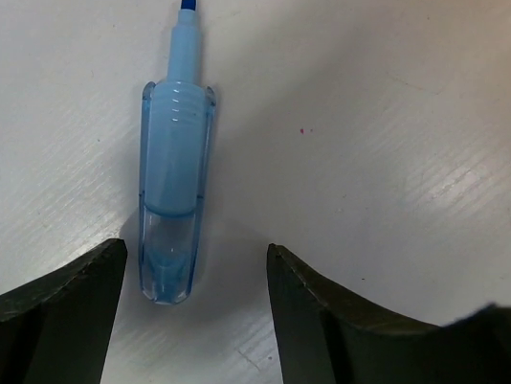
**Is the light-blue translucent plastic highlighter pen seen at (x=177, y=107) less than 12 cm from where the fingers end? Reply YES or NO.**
YES

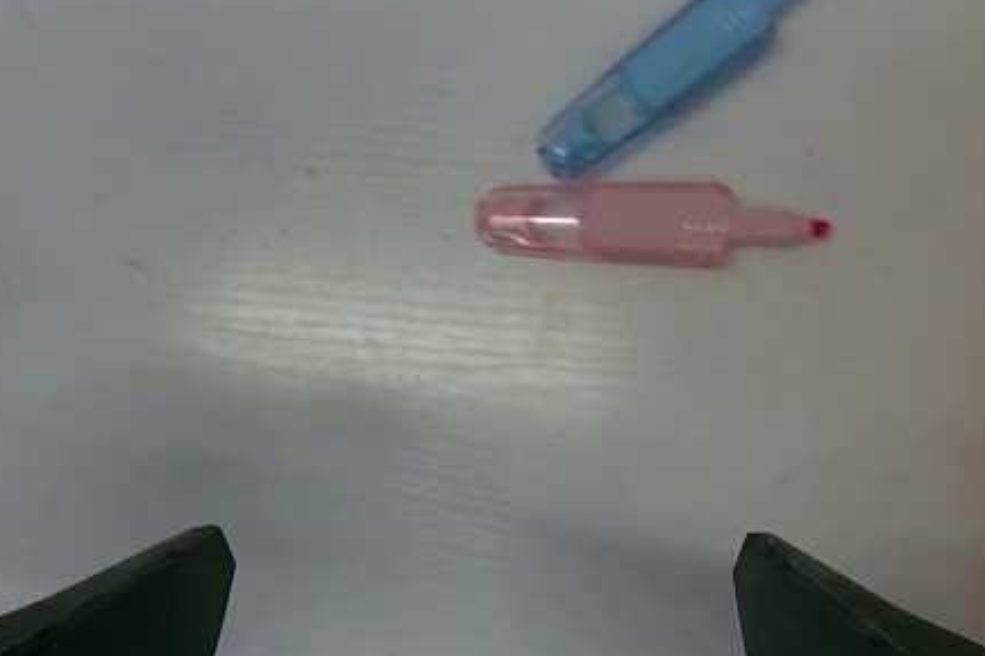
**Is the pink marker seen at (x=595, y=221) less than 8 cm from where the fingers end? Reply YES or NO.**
NO

